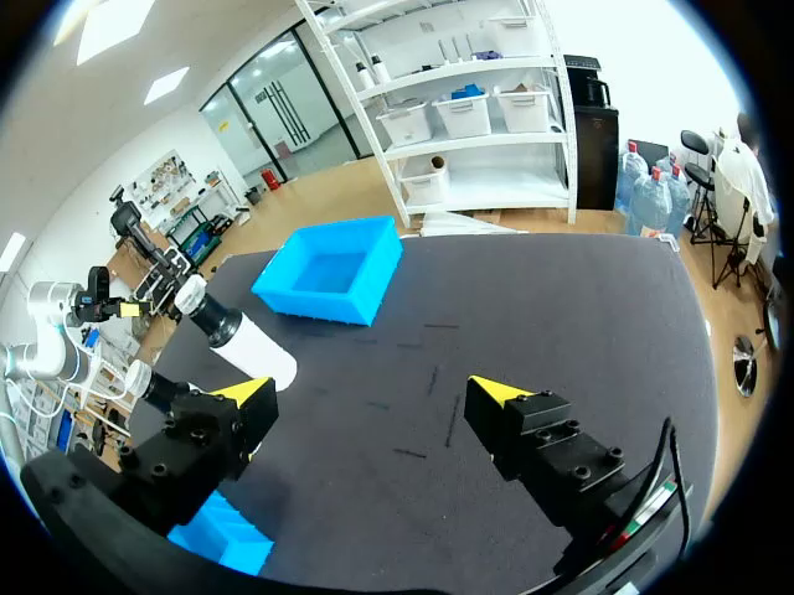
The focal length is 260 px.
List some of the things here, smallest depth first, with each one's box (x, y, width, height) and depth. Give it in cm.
1. white bottle: [175, 275, 123, 115]; 26.8 cm
2. blue plastic bin: [252, 217, 150, 109]; 47.2 cm
3. white storage bin: [494, 87, 56, 46]; 89.6 cm
4. white storage bin: [433, 93, 58, 46]; 104.4 cm
5. white bottle: [371, 55, 20, 29]; 110.5 cm
6. white metal shelf: [385, 121, 182, 40]; 121.6 cm
7. white storage bin: [376, 102, 56, 44]; 124.8 cm
8. white storage bin: [399, 156, 50, 50]; 148.6 cm
9. white metal shelf: [406, 169, 162, 45]; 151.3 cm

